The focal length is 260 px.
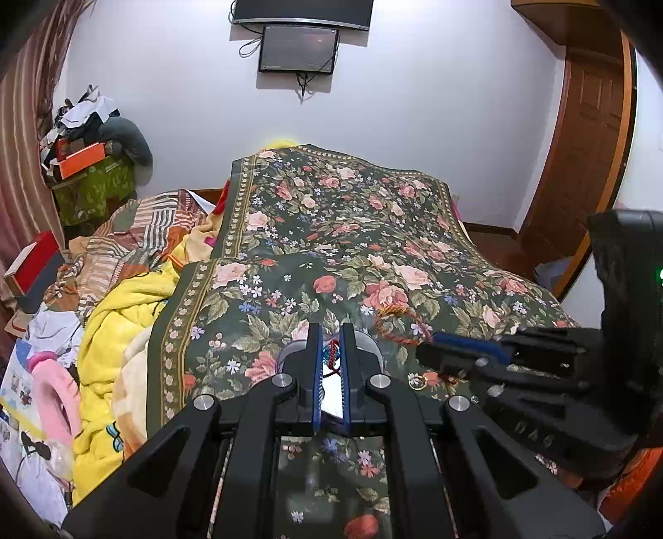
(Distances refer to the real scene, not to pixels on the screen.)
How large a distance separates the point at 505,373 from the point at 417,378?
172 mm

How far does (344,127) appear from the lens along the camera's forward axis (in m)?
1.34

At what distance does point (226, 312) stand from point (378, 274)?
0.20 meters

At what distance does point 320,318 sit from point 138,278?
1.101 ft

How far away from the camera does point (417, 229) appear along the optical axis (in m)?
0.71

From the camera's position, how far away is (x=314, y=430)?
67 mm

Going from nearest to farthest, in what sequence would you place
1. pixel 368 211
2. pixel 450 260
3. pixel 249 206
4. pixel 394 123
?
pixel 249 206
pixel 450 260
pixel 368 211
pixel 394 123

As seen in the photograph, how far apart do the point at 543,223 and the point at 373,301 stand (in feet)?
7.20

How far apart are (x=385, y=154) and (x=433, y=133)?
369mm

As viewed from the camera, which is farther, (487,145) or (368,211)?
(487,145)

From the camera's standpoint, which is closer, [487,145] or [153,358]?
[153,358]

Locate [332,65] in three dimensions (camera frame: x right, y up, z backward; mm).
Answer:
(0, 1062, -1037)

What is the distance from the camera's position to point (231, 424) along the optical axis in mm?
61

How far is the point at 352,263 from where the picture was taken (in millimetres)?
348

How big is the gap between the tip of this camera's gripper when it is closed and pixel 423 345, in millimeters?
63

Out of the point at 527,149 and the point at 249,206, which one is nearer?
the point at 249,206

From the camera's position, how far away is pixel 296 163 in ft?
2.31

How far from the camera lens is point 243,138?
1.29m

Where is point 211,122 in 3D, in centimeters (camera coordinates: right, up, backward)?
(-70.4, 83.9, -118.1)

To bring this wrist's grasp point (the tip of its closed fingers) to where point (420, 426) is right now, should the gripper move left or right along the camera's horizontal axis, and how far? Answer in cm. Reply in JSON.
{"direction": "right", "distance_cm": 2.4}

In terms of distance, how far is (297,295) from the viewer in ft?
1.01

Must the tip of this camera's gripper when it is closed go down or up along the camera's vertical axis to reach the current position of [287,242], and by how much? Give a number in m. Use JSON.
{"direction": "up", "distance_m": 0.085}

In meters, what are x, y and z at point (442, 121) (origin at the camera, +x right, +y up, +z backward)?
(0.713, 0.947, -1.356)

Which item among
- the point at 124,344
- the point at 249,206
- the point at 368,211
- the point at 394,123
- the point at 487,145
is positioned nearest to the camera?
the point at 124,344

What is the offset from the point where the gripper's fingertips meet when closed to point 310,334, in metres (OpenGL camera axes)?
(-0.009, 0.005, 0.023)

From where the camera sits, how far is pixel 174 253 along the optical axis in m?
0.52

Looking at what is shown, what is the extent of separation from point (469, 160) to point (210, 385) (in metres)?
1.96
